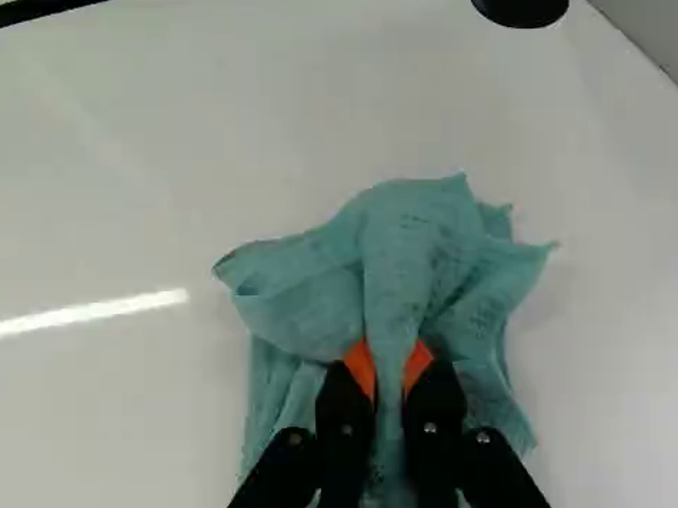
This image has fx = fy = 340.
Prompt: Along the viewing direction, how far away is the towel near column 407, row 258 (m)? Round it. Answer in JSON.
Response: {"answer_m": 0.15}

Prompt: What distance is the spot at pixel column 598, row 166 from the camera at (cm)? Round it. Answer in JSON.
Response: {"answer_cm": 23}

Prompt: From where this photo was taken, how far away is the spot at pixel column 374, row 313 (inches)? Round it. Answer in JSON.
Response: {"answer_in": 5}

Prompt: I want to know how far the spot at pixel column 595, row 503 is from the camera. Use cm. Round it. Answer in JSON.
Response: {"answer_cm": 15}

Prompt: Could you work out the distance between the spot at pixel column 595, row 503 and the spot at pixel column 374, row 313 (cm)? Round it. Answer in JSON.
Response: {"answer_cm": 16}

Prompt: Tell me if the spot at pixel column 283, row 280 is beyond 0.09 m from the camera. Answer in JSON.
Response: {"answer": true}

